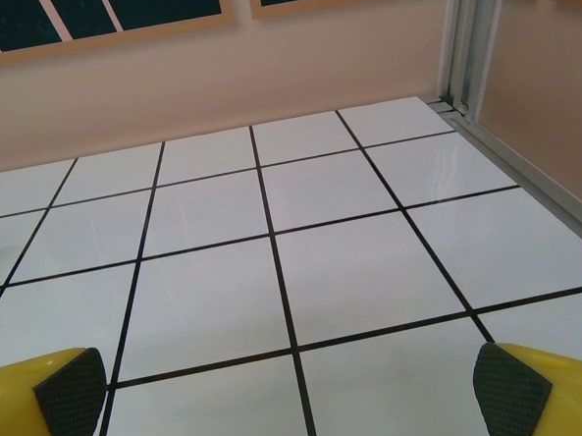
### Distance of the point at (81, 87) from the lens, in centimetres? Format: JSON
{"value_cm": 42.0}

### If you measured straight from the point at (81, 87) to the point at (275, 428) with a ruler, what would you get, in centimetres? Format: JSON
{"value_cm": 40.8}

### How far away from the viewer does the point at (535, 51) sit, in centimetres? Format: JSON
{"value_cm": 36.1}

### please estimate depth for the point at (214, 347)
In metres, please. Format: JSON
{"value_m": 0.217}

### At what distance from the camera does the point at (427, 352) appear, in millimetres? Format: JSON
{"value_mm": 201}

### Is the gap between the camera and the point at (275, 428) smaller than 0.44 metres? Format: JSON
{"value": true}

